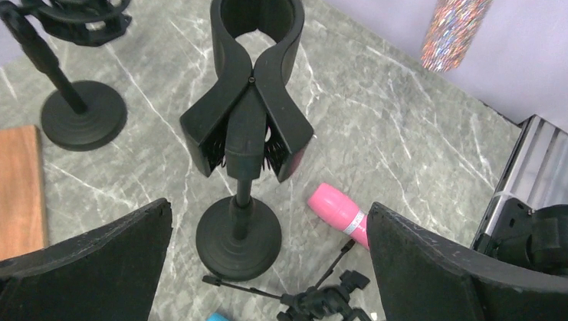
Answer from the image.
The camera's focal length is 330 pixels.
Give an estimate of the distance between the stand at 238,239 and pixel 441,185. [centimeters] Around 32.2 cm, point to point.
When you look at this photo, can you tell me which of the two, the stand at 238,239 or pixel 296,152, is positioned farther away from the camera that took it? Farther: the stand at 238,239
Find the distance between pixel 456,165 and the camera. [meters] I'd say 0.531 m.
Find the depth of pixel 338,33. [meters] Close to 0.614 m.
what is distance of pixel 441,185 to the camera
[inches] Pixel 441,185 sits about 20.1 in away.
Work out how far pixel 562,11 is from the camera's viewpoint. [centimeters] 46.9 cm.
